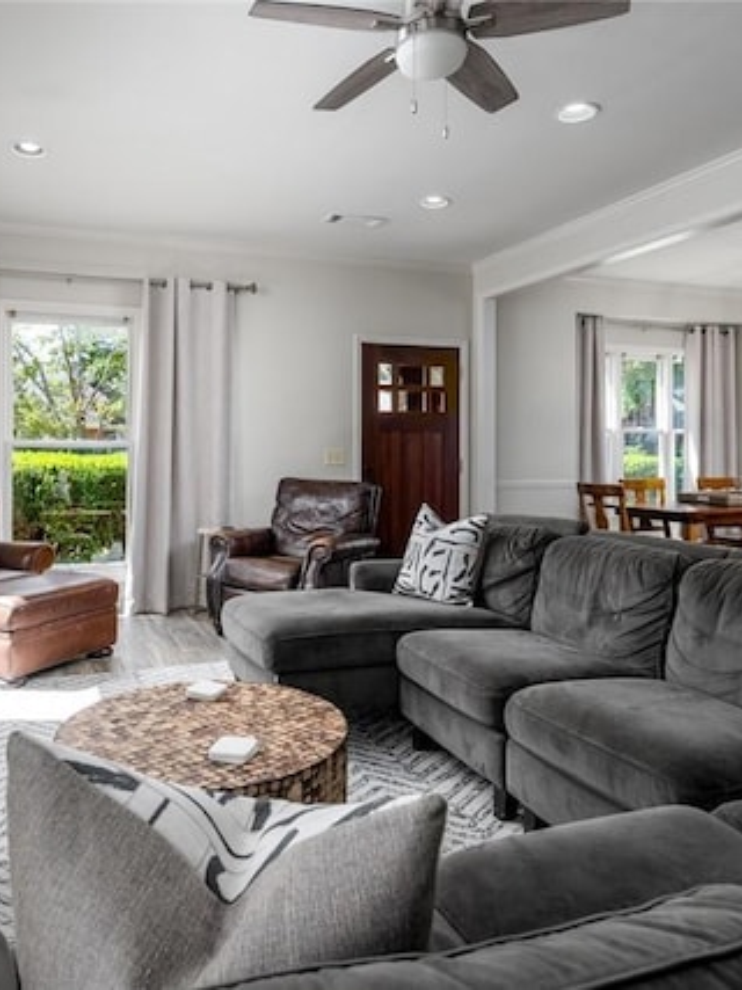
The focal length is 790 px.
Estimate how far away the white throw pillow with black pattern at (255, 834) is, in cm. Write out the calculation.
Endpoints: (45, 744), (419, 797)
Real span ≈ 34.5 cm
Apparent span = √((419 − 45)² + (797 − 744)²) = 378 px
Distance from the camera = focal length × real span / apparent span = 790 × 34.5 / 378 = 72.1 cm
